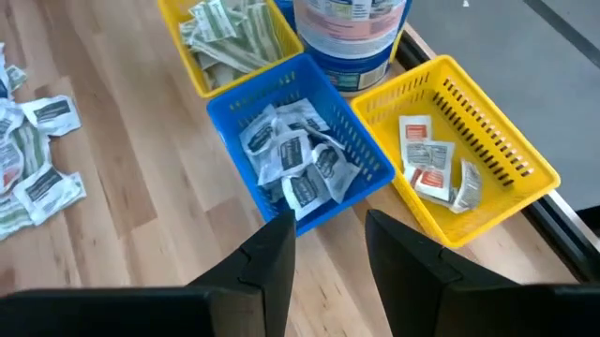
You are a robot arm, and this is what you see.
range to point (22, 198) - 12.4 inches.
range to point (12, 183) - 12.8 inches.
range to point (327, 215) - 9.6 inches.
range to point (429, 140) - 12.3 inches.
